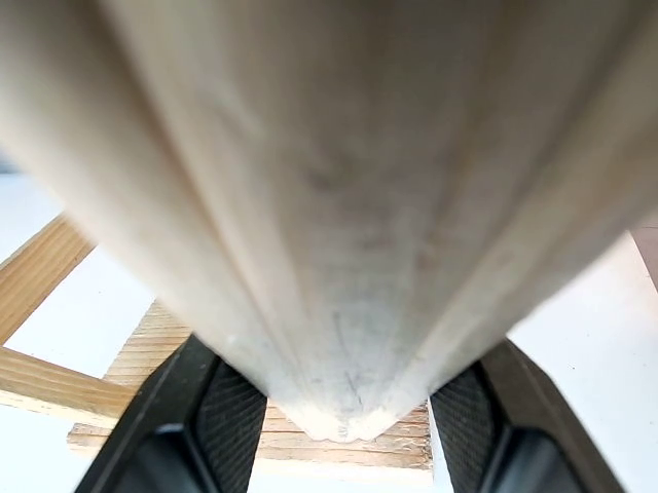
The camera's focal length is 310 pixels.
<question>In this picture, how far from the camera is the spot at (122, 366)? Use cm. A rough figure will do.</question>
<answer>I'd say 20 cm.</answer>
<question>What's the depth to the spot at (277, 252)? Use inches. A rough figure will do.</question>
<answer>It's 2 in away.</answer>
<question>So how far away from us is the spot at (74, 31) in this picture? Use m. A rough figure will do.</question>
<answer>0.03 m, roughly.</answer>
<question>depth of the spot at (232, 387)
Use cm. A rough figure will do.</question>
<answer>Its depth is about 6 cm.</answer>
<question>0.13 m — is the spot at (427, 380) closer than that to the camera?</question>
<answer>yes</answer>
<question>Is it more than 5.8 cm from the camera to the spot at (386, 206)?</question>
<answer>no</answer>
